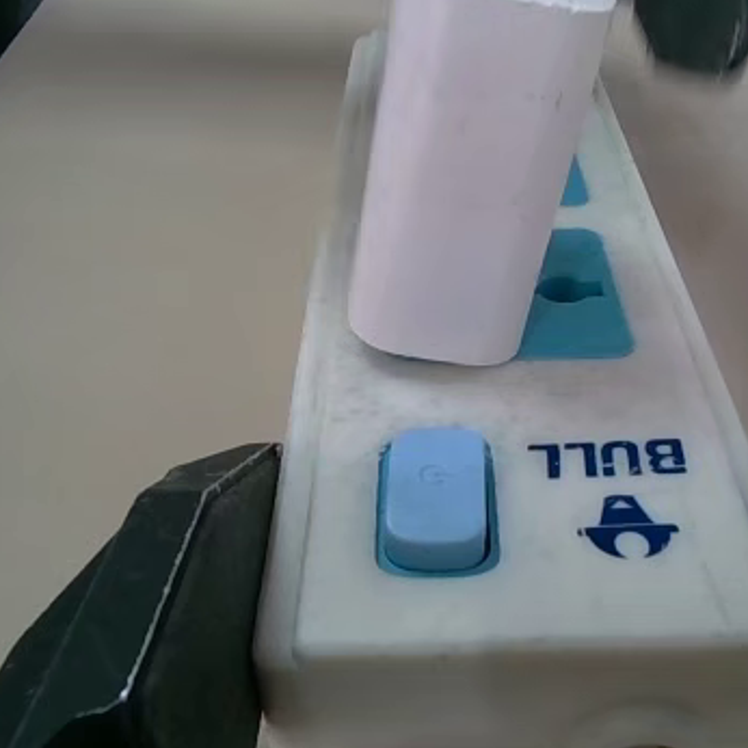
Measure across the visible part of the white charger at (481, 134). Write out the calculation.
True size ≈ 2.1 cm
Edge pixels: (379, 120), (574, 148)
Size in pixels = √((574 - 379)² + (148 - 120)²) = 197 px
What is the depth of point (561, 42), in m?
0.083
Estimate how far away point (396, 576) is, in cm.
8.4
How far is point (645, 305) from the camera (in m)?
0.118
